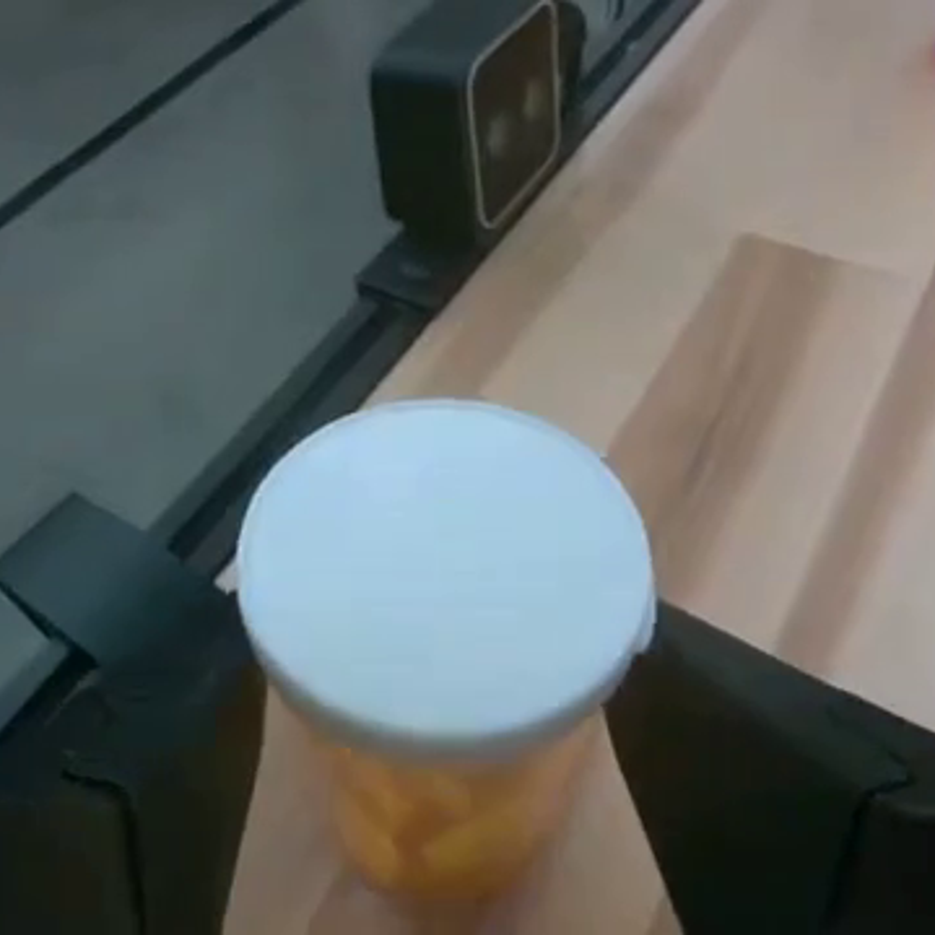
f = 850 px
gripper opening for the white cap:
4.2 cm.
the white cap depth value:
8.8 cm.
